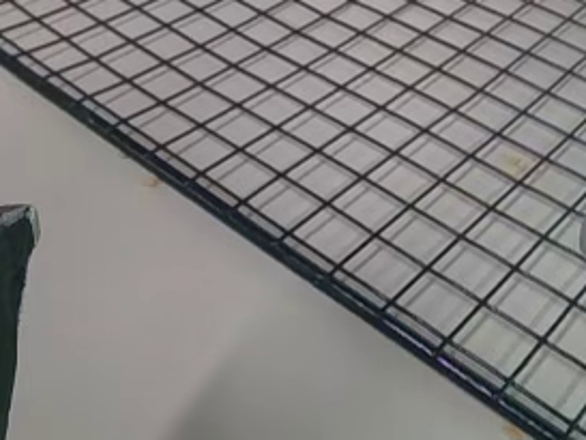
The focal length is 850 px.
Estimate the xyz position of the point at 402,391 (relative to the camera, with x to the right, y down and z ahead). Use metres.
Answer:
(0.019, 0.030, 0.153)

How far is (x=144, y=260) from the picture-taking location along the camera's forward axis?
16.8cm

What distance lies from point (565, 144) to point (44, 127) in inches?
5.01

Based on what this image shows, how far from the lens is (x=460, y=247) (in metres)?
0.181

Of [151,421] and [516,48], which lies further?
[516,48]

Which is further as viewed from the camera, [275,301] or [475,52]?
[475,52]

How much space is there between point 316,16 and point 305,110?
0.157ft

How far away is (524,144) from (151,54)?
0.098 m

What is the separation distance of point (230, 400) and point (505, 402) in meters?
0.048

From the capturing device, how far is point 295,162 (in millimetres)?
195

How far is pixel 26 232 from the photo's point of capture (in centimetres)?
9.7

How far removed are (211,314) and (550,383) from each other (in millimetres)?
63

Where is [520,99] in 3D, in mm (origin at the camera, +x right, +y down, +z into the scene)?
(60, -32, 225)

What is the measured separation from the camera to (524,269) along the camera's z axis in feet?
0.586

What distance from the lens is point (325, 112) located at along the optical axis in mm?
211

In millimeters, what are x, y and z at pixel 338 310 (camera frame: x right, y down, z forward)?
(9, 17, 165)

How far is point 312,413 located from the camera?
0.485 feet

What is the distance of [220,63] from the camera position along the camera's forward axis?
22.1 centimetres

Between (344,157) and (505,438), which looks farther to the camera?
(344,157)

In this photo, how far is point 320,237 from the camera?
0.585 ft

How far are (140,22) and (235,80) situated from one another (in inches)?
1.47
